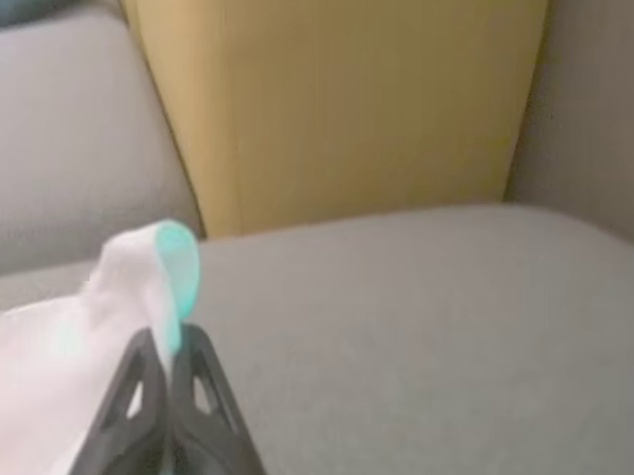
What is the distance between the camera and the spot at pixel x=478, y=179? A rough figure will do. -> About 63 cm from the camera.
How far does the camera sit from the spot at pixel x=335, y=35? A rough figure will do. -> The camera is 50 cm from the spot at pixel x=335, y=35.
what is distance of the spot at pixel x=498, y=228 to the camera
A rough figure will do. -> I'd estimate 48 cm.
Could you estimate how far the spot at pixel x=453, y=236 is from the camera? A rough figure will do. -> 46 cm or so.
